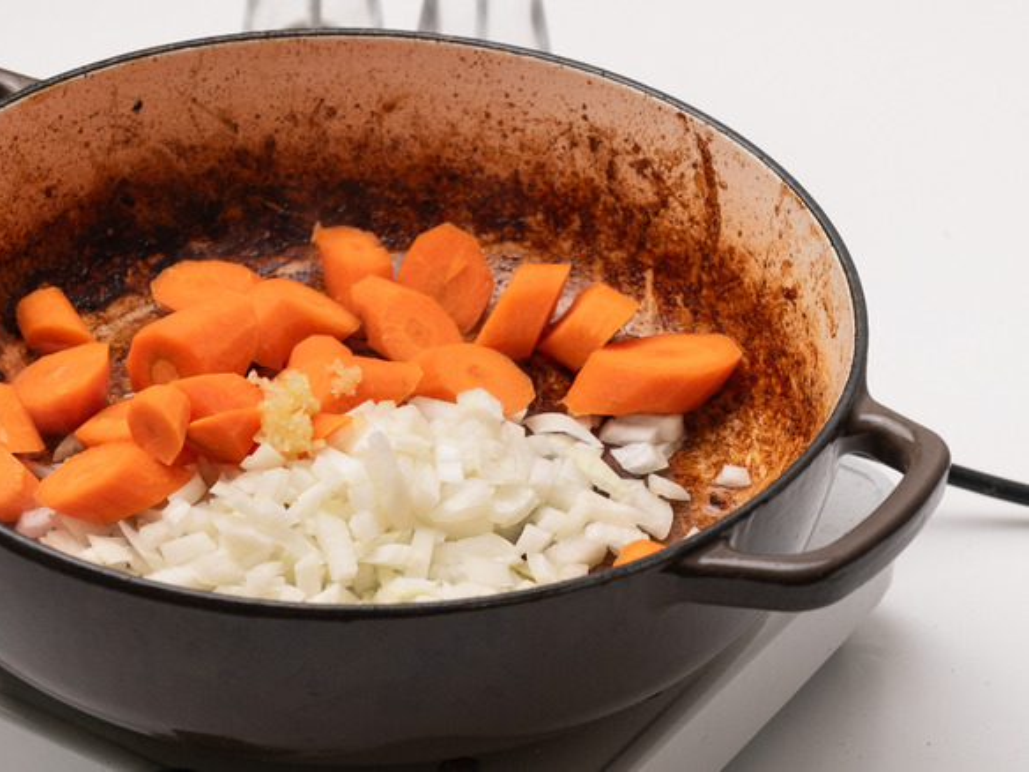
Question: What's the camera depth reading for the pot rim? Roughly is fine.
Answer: 54 cm

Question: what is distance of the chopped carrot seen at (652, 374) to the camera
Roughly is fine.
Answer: 71 cm

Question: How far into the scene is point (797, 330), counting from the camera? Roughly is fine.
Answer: 70 cm

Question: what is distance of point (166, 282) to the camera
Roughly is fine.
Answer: 77 cm

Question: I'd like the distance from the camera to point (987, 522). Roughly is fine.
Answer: 79 cm

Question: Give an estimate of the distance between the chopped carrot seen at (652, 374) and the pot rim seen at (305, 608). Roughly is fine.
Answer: 20 cm

